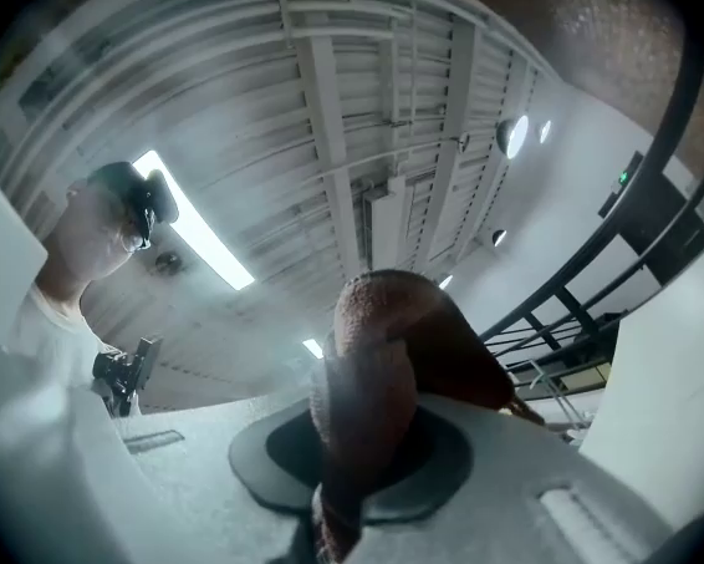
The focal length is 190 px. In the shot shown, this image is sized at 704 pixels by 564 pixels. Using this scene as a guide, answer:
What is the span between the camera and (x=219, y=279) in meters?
1.935

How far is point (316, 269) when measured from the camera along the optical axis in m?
2.808

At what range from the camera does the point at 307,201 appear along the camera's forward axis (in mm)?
1950

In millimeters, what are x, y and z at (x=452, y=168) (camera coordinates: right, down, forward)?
(1487, -1705, 2377)

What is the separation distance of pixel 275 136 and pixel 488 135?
12.802ft

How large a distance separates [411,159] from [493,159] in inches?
100.15

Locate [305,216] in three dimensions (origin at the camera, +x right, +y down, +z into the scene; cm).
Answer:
(-53.5, -75.6, 206.7)

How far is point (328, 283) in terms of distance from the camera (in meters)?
3.237

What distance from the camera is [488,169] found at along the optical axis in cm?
329.3

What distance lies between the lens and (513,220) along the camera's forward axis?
14.657ft

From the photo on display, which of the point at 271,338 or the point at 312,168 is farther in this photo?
the point at 271,338

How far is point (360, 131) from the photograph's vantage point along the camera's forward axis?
5.417ft

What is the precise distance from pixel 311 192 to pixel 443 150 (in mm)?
2087

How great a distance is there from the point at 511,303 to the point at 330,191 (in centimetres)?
564.1

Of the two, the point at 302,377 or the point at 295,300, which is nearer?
the point at 295,300

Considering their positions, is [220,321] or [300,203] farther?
[220,321]

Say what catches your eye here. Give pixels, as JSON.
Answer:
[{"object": "brown cloth", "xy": [375, 390]}]

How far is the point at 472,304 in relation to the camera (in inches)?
184.58
